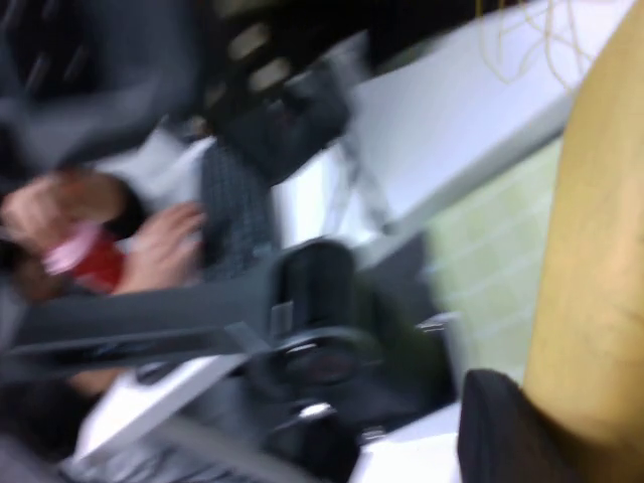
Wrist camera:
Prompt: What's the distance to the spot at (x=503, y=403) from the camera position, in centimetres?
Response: 10.1

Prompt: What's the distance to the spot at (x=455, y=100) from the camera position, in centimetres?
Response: 63.4

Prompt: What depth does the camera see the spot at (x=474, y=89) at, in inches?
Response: 24.4

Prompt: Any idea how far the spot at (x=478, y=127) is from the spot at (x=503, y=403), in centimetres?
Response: 52.7

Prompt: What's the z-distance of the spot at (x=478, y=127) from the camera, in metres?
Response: 0.592

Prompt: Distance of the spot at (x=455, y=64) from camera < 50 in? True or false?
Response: True

